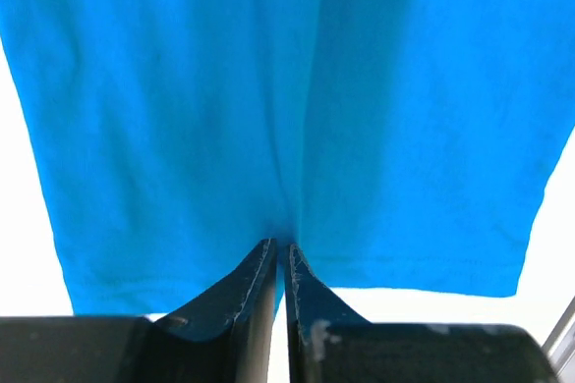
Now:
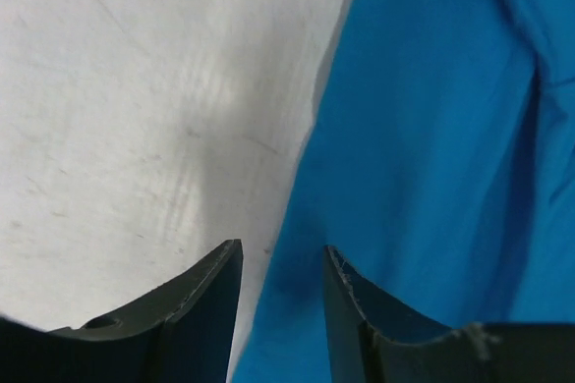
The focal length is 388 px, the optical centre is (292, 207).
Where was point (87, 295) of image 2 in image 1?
out of view
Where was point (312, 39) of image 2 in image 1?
out of view
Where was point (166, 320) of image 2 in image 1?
on the gripper
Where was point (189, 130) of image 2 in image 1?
out of view
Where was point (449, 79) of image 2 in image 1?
out of view
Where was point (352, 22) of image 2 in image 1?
out of view
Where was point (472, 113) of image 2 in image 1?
out of view
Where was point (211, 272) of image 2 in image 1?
on the gripper
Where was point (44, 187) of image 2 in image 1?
out of view
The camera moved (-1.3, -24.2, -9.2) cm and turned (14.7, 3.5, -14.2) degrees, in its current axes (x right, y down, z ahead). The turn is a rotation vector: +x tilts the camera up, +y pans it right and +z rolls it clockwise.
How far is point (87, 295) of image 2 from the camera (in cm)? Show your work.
In image 1: out of view, so can't triangulate
Depth ≈ 16.5 cm
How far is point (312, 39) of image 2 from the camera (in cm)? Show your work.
In image 1: out of view, so can't triangulate
Depth ≈ 13.9 cm
